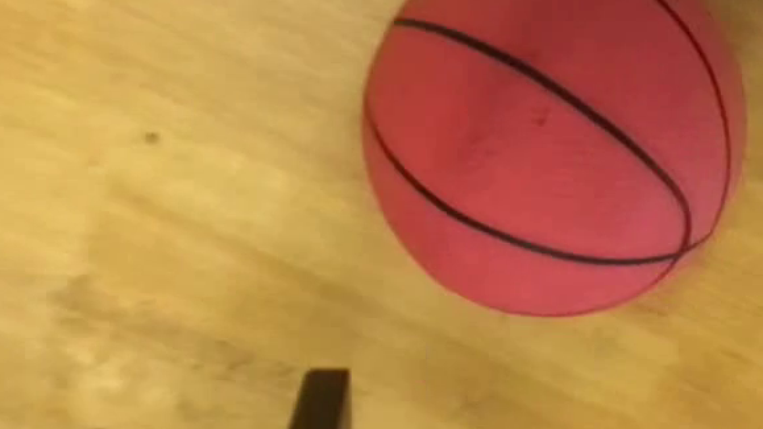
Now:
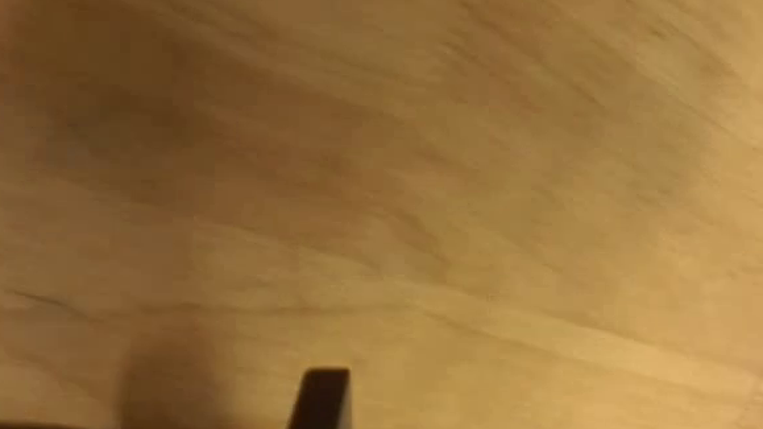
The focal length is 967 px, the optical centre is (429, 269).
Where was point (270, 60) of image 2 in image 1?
[565, 385]
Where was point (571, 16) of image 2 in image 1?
[735, 377]
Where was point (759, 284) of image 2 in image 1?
out of view
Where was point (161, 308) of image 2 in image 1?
out of view
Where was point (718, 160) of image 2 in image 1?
out of view
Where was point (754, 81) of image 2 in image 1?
out of view
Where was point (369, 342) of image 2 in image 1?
out of view
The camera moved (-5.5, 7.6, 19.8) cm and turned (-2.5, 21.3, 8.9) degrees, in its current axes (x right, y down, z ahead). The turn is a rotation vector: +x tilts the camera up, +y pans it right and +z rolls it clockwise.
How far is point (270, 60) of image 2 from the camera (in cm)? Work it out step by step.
Same point in image 1: (565, 385)
Lens distortion: small
Corrected for the turn = (565, 385) rotated by (2.5, -21.3, -8.9) degrees = (216, 349)
Parallax in y = 349 - 60 = 289 px
Pixels from centre = 349 - 269 = 80 px
Depth = (focal length * move down - pixels from centre * move ahead) / parallax = (967 * 7.6 - 80 * 19.8) / 289 = (7349.2 - 1584) / 289 = 5765.2 / 289 = 19.9 cm
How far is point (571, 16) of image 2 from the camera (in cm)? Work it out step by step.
Same point in image 1: (735, 377)
Lens distortion: small
Corrected for the turn = (735, 377) rotated by (2.5, -21.3, -8.9) degrees = (376, 311)
Parallax in y = 311 - 16 = 295 px
Pixels from centre = 311 - 269 = 42 px
Depth = (focal length * move down - pixels from centre * move ahead) / parallax = (967 * 7.6 - 42 * 19.8) / 295 = (7349.2 - 831.6) / 295 = 6517.6 / 295 = 22.1 cm
